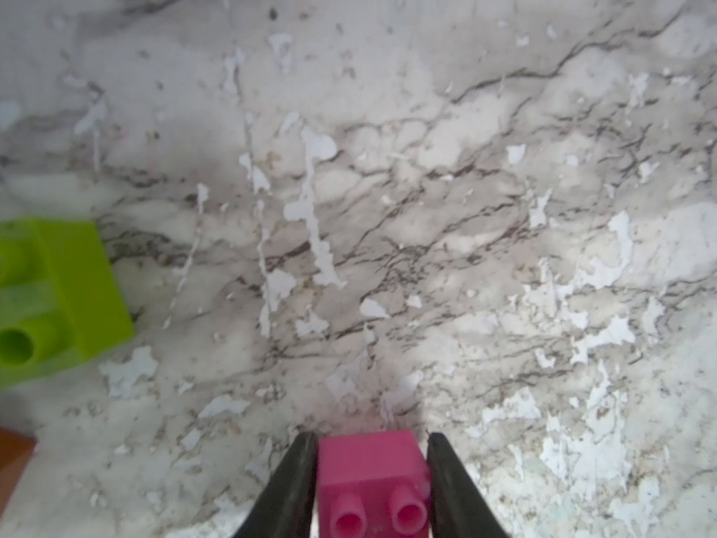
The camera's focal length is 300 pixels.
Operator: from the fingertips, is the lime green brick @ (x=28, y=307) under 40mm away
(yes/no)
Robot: no
